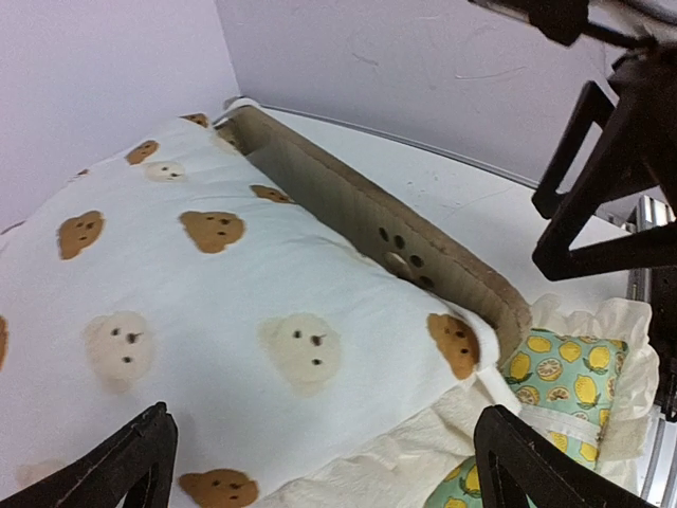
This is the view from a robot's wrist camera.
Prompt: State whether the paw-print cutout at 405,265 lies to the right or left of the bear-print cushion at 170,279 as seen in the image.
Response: Right

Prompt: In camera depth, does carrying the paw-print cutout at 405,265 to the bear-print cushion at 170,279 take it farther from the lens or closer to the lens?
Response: Closer

